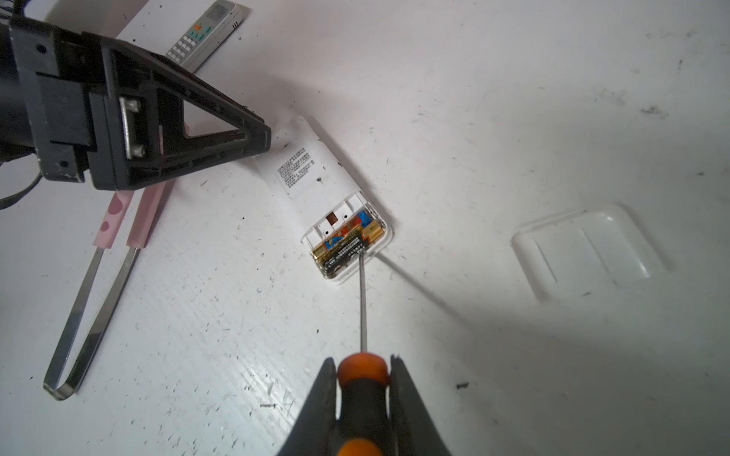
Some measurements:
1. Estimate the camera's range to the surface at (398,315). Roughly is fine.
15 cm or so.
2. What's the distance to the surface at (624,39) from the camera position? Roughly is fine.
About 17 cm.
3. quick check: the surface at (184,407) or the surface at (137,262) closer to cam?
Going with the surface at (184,407).
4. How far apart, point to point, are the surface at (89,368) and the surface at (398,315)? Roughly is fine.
Roughly 25 cm.
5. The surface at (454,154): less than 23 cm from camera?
Yep.
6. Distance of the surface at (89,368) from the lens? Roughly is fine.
Its depth is about 21 cm.
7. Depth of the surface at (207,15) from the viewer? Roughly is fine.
It's roughly 33 cm from the lens.
